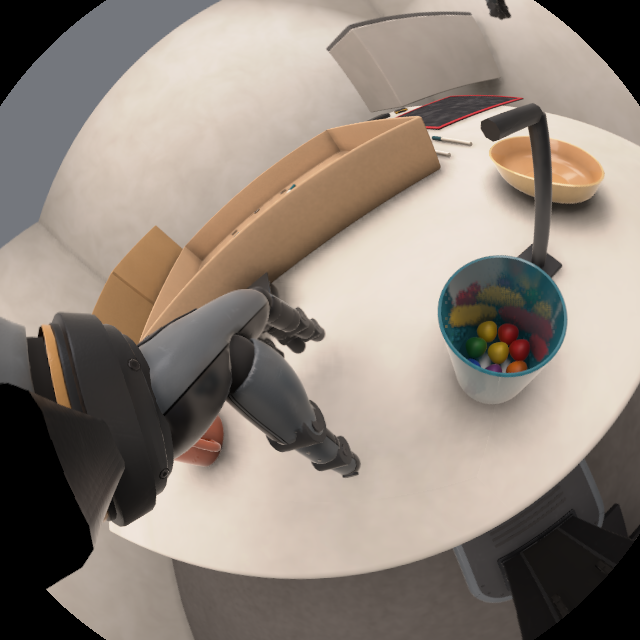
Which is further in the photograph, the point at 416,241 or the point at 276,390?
the point at 416,241

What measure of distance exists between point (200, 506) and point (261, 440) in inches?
6.24

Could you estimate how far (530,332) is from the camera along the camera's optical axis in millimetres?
118

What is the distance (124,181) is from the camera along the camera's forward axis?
4.466 ft

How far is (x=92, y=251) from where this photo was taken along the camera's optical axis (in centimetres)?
161.6

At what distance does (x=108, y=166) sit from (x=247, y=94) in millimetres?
1468

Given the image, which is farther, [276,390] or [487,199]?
[487,199]

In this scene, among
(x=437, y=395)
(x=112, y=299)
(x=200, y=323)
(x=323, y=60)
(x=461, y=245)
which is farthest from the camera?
(x=323, y=60)

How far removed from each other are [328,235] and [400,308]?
20.5cm

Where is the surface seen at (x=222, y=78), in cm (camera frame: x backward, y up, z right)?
(-106.5, 205.5, -83.0)

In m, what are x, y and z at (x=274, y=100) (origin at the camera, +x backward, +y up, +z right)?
(-1.350, 1.914, -0.397)

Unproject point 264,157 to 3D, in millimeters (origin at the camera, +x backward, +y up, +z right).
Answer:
(-1707, 1476, -504)

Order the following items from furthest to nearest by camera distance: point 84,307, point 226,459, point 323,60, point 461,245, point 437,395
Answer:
point 84,307, point 323,60, point 226,459, point 461,245, point 437,395

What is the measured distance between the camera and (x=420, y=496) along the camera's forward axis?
0.125 metres

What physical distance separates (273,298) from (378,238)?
0.228 metres

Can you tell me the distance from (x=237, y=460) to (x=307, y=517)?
0.118 m

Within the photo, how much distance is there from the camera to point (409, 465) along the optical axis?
0.145 metres

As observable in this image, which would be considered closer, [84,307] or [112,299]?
[112,299]

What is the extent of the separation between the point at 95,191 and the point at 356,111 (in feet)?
8.832

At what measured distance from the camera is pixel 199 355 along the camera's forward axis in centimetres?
6.4

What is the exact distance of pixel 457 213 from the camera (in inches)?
9.88

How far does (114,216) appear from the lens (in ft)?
5.003

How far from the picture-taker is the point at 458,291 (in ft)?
0.422
